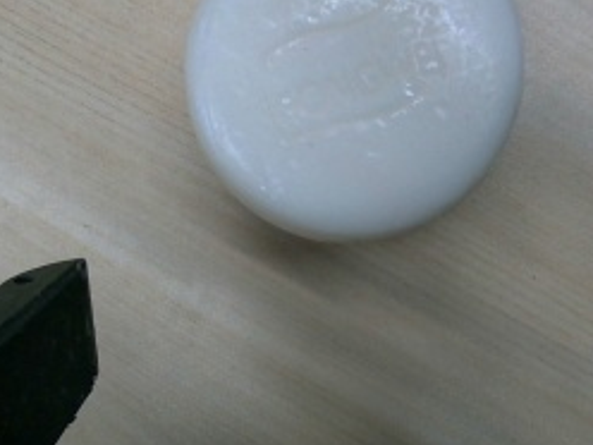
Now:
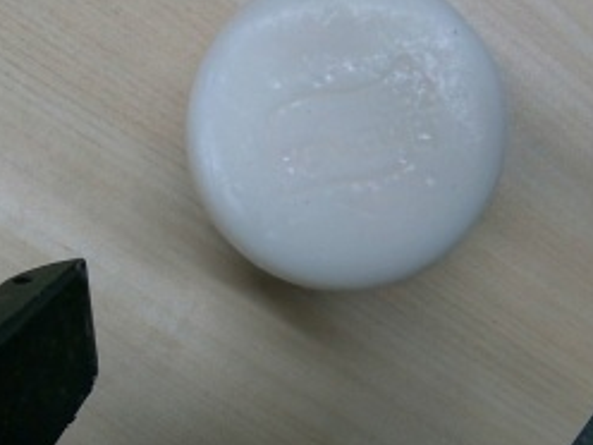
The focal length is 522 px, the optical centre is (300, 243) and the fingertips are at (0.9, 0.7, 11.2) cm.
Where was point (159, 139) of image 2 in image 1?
[168, 110]
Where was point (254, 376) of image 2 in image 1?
[280, 347]
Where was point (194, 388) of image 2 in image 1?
[220, 362]
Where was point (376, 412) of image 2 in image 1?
[411, 381]
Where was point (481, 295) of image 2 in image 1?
[517, 250]
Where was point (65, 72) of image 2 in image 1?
[75, 51]
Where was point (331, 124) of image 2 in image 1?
[330, 61]
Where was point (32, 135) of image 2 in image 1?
[47, 116]
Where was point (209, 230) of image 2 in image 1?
[224, 199]
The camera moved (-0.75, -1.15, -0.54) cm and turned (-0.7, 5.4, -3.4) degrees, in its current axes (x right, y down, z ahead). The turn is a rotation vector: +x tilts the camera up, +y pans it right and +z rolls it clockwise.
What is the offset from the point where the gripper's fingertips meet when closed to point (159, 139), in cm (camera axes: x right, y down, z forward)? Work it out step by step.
Same point in image 1: (168, 110)
Lens distortion: small
Corrected for the turn = (168, 110) rotated by (0.7, -5.4, 3.4) degrees = (122, 90)
Shift in y = 90 − 139 = -49 px
Pixels from centre = 90 − 243 = -153 px
Depth = (focal length × move down − pixels from centre × move ahead) / shift = (522 × (-1.15) − (-153) × (-0.54)) / (-49) = (-600.3 − 82.62) / (-49) = -682.92 / (-49) = 13.9 cm
Right of the camera = (x − centre x) × depth / focal length = (159 − 300) × 13.9 / 522 = -3.8 cm
Down from the camera = (y − centre y) × depth / focal length = (139 − 243) × 13.9 / 522 = -2.8 cm
Offset = (right, down, depth) − fingertips = (-3.8, -2.8, 13.9) − (0.9, 0.7, 11.2) = (-4.7, -3.5, 2.7) cm
Would the fingertips close on that exact spot? no
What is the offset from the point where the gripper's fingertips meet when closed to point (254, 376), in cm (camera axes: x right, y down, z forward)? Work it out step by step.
Same point in image 1: (280, 347)
Lens distortion: small
Corrected for the turn = (280, 347) rotated by (0.7, -5.4, 3.4) degrees = (225, 338)
Shift in y = 338 − 376 = -38 px
Pixels from centre = 338 − 243 = 95 px
Depth = (focal length × move down − pixels from centre × move ahead) / shift = (522 × (-1.15) − 95 × (-0.54)) / (-38) = (-600.3 − (-51.3)) / (-38) = -549 / (-38) = 14.4 cm
Right of the camera = (x − centre x) × depth / focal length = (254 − 300) × 14.4 / 522 = -1.3 cm
Down from the camera = (y − centre y) × depth / focal length = (376 − 243) × 14.4 / 522 = 3.7 cm
Offset = (right, down, depth) − fingertips = (-1.3, 3.7, 14.4) − (0.9, 0.7, 11.2) = (-2.2, 3.0, 3.2) cm
Would the fingertips close on that exact spot? no
